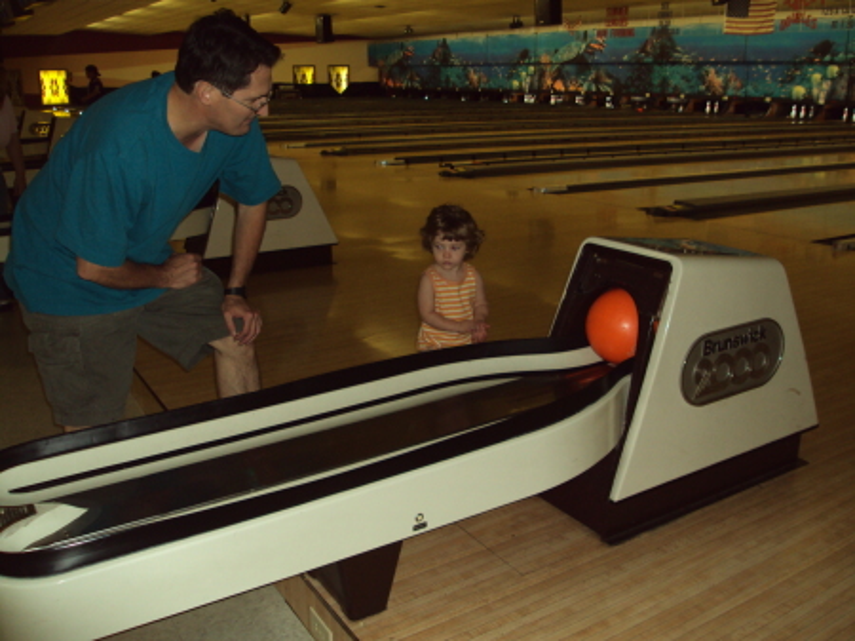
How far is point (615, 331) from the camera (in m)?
1.761
